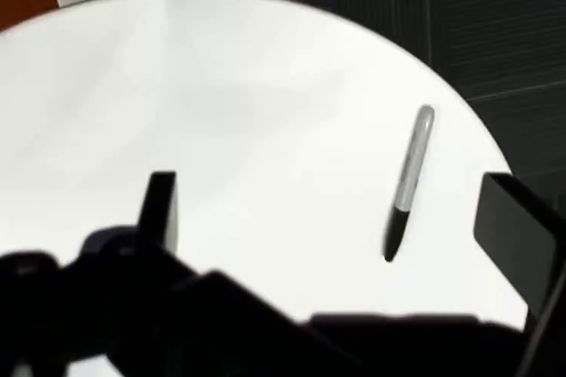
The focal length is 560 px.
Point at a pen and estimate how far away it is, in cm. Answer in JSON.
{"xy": [424, 117], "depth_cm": 42.0}
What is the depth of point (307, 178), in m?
0.439
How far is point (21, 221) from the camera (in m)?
0.435
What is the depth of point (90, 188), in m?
0.430
